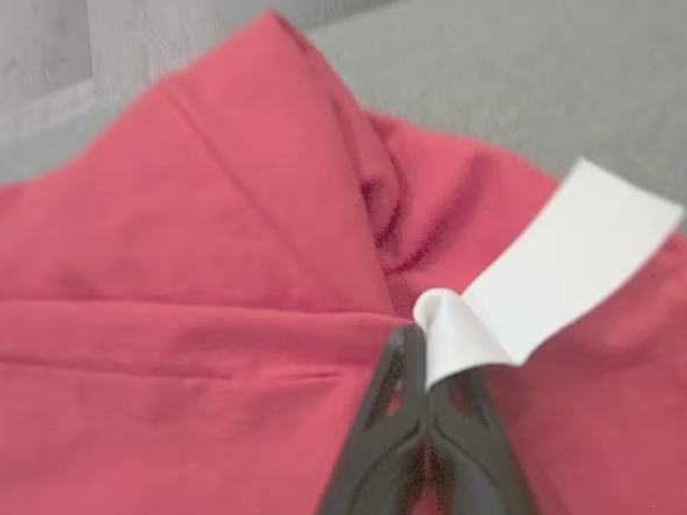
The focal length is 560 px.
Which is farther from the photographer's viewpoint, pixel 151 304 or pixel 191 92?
pixel 191 92

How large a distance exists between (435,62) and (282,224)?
122 millimetres

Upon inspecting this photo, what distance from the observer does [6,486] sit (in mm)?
115

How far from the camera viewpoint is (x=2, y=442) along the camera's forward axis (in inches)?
4.70

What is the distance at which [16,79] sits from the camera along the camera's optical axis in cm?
109.7

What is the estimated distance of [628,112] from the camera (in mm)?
174

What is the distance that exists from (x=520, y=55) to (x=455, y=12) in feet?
0.14

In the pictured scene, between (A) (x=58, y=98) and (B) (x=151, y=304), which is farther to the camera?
(A) (x=58, y=98)

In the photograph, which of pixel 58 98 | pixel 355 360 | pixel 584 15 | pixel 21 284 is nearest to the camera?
pixel 355 360

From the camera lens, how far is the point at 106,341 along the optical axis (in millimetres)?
122

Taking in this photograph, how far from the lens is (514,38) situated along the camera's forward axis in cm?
21.4

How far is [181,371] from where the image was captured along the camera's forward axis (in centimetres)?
11.8

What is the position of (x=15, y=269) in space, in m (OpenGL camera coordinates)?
(-0.072, -0.003, -0.135)

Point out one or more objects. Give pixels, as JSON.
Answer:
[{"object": "white label", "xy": [564, 255]}]

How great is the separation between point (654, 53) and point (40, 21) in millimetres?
1299

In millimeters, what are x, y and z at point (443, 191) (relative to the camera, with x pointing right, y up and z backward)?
(24, 16, -133)

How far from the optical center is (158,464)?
0.11m

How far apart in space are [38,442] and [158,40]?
107.1 centimetres
